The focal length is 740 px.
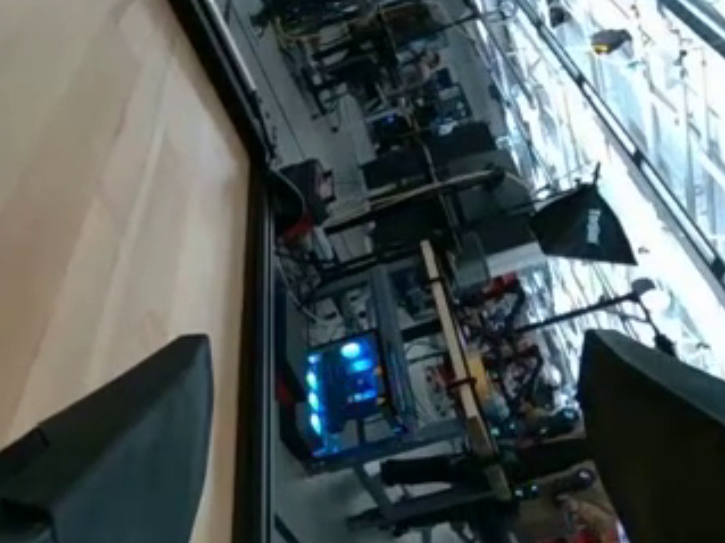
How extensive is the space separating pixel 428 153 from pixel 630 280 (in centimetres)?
128.2

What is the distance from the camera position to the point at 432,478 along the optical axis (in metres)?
3.419

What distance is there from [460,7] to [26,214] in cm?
495.7

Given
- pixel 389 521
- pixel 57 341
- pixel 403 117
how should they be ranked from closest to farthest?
pixel 57 341 < pixel 389 521 < pixel 403 117

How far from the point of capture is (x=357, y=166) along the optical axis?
435.3 centimetres

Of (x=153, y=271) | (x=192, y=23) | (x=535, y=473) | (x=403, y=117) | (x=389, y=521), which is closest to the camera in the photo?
(x=153, y=271)

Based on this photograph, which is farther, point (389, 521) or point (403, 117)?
point (403, 117)

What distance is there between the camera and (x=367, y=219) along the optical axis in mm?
3762

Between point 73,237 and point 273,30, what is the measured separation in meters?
4.501

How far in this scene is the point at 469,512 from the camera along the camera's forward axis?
3.382 metres

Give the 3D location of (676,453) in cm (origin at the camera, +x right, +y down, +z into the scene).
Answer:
(3.4, 2.0, 8.5)

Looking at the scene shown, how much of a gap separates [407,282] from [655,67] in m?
2.308

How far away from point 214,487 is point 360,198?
365.7cm

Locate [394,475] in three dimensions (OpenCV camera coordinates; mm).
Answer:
(139, 942, 3490)

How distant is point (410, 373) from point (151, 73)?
3048 millimetres

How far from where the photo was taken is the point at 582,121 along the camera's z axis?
16.460ft

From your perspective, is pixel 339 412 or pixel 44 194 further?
pixel 339 412

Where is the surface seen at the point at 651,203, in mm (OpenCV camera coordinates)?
(1794, -430, 4788)

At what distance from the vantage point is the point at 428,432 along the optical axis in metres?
3.329

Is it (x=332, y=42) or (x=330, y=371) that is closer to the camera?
(x=330, y=371)

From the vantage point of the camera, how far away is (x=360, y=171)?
4.296m

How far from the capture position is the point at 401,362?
341.6cm

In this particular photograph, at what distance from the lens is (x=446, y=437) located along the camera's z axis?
332.6 cm
